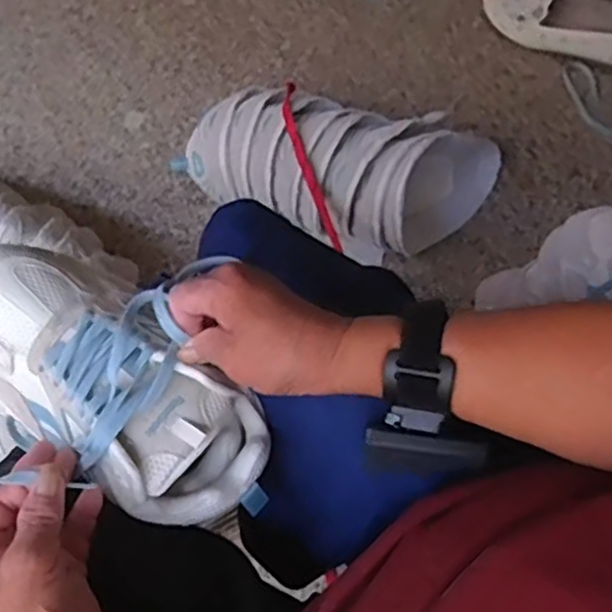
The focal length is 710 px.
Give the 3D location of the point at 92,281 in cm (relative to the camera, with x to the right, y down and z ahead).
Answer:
(-14.4, -1.5, 47.1)

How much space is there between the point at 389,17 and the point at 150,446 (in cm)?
94.7

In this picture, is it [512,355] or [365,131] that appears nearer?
[512,355]

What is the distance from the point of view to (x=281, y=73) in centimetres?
113.1

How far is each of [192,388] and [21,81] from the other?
0.876 meters

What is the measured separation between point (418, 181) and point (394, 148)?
86 mm

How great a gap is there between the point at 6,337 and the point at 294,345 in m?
0.191

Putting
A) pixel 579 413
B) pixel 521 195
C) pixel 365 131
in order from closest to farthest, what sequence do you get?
pixel 579 413, pixel 365 131, pixel 521 195

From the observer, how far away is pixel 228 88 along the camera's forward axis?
1.112 meters

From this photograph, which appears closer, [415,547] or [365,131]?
[415,547]

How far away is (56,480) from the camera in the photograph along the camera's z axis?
0.371 metres

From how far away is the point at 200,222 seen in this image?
1.018 meters

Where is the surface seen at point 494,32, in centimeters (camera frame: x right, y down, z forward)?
(28.1, -40.5, 113.7)

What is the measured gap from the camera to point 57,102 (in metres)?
1.106

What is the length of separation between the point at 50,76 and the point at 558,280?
2.690ft

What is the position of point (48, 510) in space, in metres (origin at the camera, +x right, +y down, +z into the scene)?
(-0.137, 0.109, 0.360)

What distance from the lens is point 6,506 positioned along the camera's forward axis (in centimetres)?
36.9

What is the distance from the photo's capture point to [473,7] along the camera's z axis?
1180 millimetres

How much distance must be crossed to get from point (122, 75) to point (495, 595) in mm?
1035

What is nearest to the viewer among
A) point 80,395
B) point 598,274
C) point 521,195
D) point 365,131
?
point 80,395

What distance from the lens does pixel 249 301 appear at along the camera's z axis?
0.382 m

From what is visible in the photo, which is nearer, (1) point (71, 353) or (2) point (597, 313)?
(2) point (597, 313)

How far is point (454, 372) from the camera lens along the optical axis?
1.195 feet
